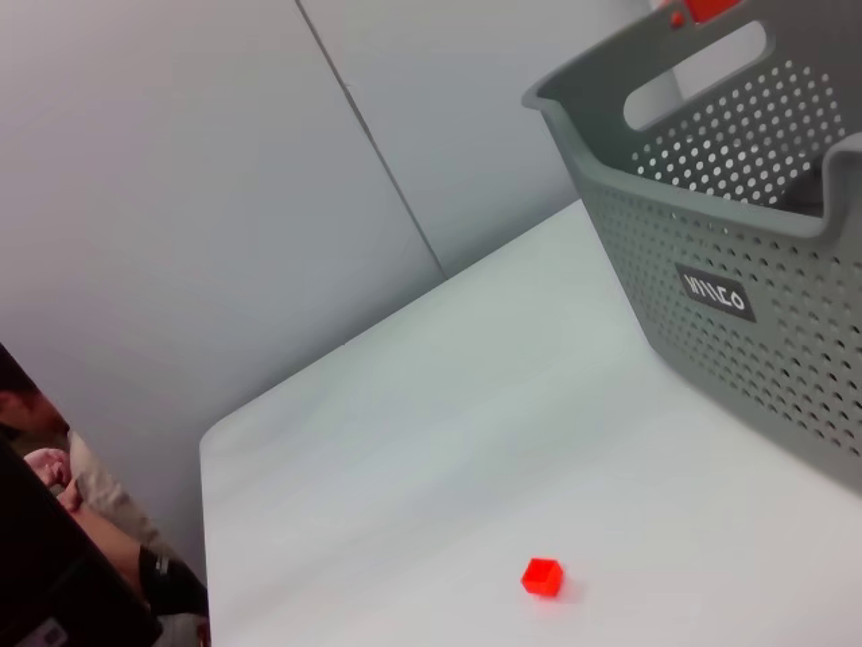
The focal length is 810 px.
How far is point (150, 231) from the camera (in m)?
0.759
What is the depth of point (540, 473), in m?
0.505
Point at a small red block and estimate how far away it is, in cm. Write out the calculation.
Position in the image: (543, 576)
Endpoints: (525, 571), (560, 582)
Size in pixels = √((560 - 525)² + (582 - 571)²) = 37 px
Physical size ≈ 1.8 cm
Depth = focal length × physical size / size in pixels = 810 × 1.8 / 37 = 39.4 cm
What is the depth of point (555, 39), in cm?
82.9
